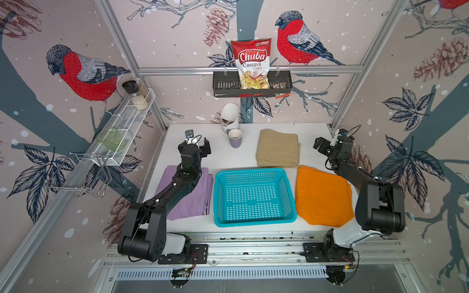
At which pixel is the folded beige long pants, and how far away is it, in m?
(275, 149), 1.082 m
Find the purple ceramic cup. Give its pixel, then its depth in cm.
(235, 135), 109.2 cm
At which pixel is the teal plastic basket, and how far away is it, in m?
(251, 196), 0.912 m
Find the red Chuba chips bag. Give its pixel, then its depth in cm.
(252, 57), 81.5 cm
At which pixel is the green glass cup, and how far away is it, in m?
(112, 140), 0.677 m
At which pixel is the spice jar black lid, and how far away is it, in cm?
(131, 86), 80.1 cm
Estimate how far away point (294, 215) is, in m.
0.75
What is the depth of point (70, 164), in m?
0.61
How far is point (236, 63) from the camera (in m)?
0.85
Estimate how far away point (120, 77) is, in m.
0.85
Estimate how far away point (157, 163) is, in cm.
105.5
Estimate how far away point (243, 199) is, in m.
0.91
